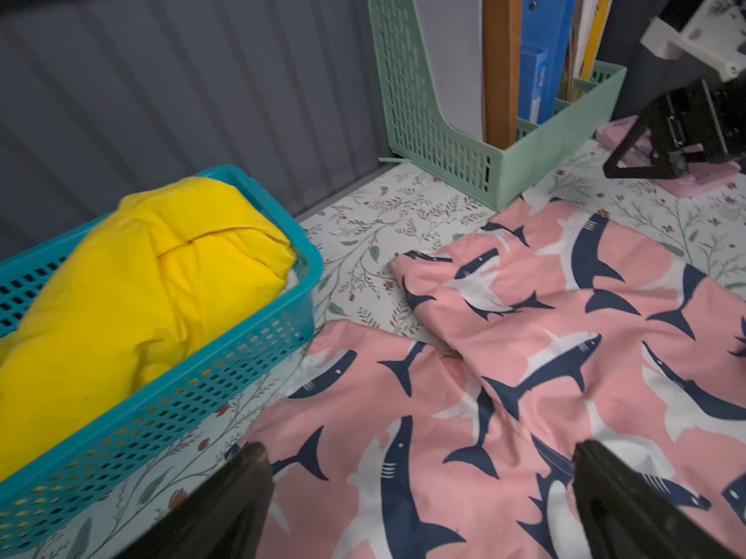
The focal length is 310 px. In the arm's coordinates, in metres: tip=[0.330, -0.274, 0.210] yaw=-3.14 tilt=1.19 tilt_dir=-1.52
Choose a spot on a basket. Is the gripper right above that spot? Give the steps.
Basket: pixel (51, 490)
Where the gripper would land: (449, 526)
Gap right in the image: about -0.287 m
Gap up in the image: about 0.016 m
Image right, in the arm's axes = (cos(yaw), sin(yaw)) = (cos(-3.14), sin(-3.14)) = (-1.000, -0.002)
Image up, in the arm's axes = (-sin(yaw), cos(yaw)) = (0.002, -1.000)
Move = gap right * image right + gap up * image up = -0.287 * (-1.000, -0.002) + 0.016 * (0.002, -1.000) = (0.287, -0.015) m
Target = tip + move = (0.330, -0.274) + (0.287, -0.015) = (0.617, -0.289) m
Length of the move = sqrt(0.287^2 + (-0.015)^2) = 0.287 m
Lined up (within 0.02 m)? 0.287 >= 0.02, so no
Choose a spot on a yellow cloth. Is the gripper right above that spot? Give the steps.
Yellow cloth: pixel (184, 261)
Where the gripper would land: (449, 526)
Gap right in the image: about -0.204 m
Gap up in the image: about 0.157 m
Image right, in the arm's axes = (cos(yaw), sin(yaw)) = (cos(-3.14), sin(-3.14)) = (-1.000, -0.002)
Image up, in the arm's axes = (-sin(yaw), cos(yaw)) = (0.002, -1.000)
Move = gap right * image right + gap up * image up = -0.204 * (-1.000, -0.002) + 0.157 * (0.002, -1.000) = (0.204, -0.157) m
Target = tip + move = (0.330, -0.274) + (0.204, -0.157) = (0.534, -0.431) m
Length of the move = sqrt(0.204^2 + (-0.157)^2) = 0.257 m
Lined up (within 0.02 m)? 0.257 >= 0.02, so no
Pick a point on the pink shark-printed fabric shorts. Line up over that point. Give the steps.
Pink shark-printed fabric shorts: pixel (420, 447)
Where the gripper would land: (449, 526)
Gap right in the image: about -0.022 m
Gap up in the image: about 0.052 m
Image right, in the arm's axes = (cos(yaw), sin(yaw)) = (cos(-3.14), sin(-3.14)) = (-1.000, -0.002)
Image up, in the arm's axes = (-sin(yaw), cos(yaw)) = (0.002, -1.000)
Move = gap right * image right + gap up * image up = -0.022 * (-1.000, -0.002) + 0.052 * (0.002, -1.000) = (0.022, -0.052) m
Target = tip + move = (0.330, -0.274) + (0.022, -0.052) = (0.352, -0.326) m
Length of the move = sqrt(0.022^2 + (-0.052)^2) = 0.056 m
Lined up to begin with (within 0.02 m)? 0.056 >= 0.02, so no
